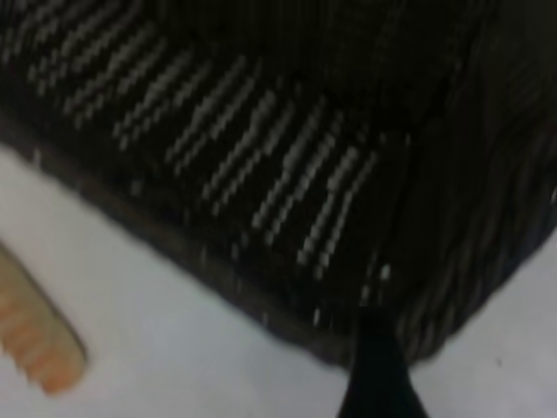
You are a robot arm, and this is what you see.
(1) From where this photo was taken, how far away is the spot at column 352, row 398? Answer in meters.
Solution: The spot at column 352, row 398 appears at a camera distance of 0.088 m.
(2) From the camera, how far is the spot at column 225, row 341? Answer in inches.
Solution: Along the camera's viewing axis, the spot at column 225, row 341 is 14.1 in out.
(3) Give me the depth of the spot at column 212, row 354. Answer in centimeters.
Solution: The spot at column 212, row 354 lies at roughly 37.2 cm from the camera.
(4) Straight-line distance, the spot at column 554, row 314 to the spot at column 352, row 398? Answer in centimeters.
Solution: A straight line from the spot at column 554, row 314 to the spot at column 352, row 398 would be 18.4 cm long.
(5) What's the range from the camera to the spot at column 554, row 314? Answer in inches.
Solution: The spot at column 554, row 314 appears at a camera distance of 9.2 in.
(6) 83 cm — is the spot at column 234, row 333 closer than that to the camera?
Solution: yes
